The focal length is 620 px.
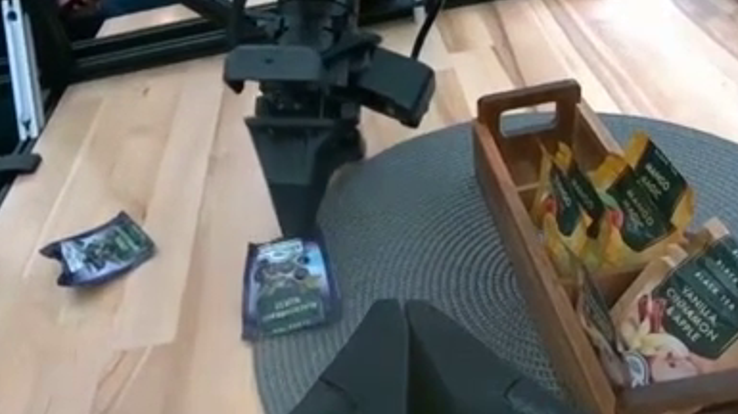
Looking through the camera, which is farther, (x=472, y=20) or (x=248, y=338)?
(x=472, y=20)

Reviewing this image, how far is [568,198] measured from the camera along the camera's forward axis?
32.5 centimetres

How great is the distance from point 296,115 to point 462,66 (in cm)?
26.3

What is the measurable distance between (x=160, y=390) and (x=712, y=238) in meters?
0.31

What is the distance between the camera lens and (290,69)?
0.34 meters

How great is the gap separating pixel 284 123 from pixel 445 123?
186mm

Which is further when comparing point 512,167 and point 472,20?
point 472,20

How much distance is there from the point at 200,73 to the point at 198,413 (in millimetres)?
433

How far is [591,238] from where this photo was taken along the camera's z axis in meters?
0.31

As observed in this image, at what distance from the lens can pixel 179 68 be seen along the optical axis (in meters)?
0.70

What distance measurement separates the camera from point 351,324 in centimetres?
37.8

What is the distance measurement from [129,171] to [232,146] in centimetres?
9.7

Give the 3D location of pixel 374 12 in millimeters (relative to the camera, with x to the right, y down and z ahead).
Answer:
(5, -212, 685)

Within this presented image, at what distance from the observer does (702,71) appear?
0.53m

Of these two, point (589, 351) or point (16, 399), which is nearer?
point (589, 351)

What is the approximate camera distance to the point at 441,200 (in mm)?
455

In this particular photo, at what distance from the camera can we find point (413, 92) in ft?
1.35

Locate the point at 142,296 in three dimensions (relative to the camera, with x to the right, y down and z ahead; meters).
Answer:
(-0.159, 0.063, 0.427)

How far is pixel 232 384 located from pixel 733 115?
41.1cm

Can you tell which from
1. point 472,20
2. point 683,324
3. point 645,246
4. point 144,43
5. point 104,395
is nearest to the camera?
point 683,324

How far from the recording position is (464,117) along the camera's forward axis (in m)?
0.53

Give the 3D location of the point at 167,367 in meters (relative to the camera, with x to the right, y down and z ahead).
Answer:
(-0.125, 0.099, 0.377)

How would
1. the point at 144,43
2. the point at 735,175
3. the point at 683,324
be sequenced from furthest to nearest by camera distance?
the point at 144,43, the point at 735,175, the point at 683,324
